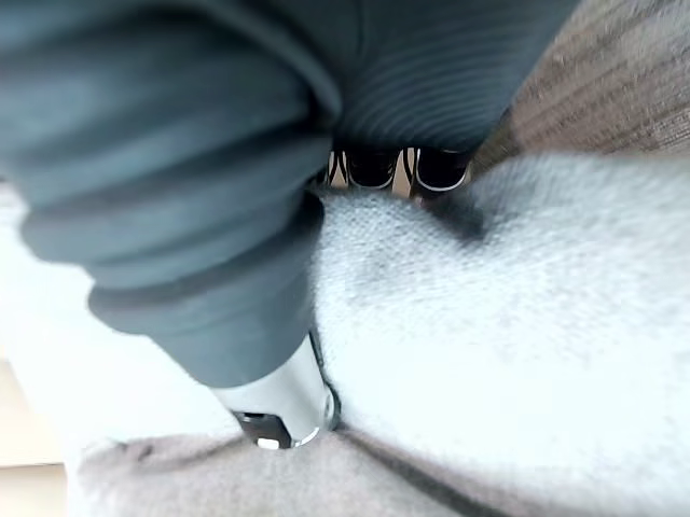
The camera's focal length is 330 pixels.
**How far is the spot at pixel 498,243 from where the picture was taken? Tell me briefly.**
7.2 cm, roughly.

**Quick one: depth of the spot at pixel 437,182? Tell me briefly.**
I'd estimate 11.0 cm.

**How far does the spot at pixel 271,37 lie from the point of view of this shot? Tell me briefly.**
Around 3.7 cm.

